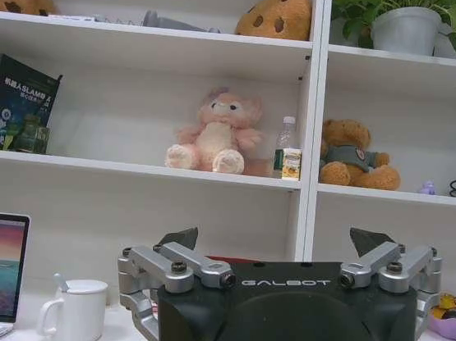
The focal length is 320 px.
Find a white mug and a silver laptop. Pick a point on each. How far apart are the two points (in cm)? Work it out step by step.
White mug: pixel (79, 307), depth ≈ 56.1 cm
Silver laptop: pixel (13, 224), depth ≈ 60.0 cm
Gap across the image ≈ 20.3 cm
Depth gap = 60.0 − 56.1 = 3.9 cm
Total distance = √(gap across the image² + depth gap²) = √(20.3² + 3.9²) = 20.7 cm
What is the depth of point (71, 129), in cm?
98.1
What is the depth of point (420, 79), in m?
0.876
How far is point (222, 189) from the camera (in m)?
0.963
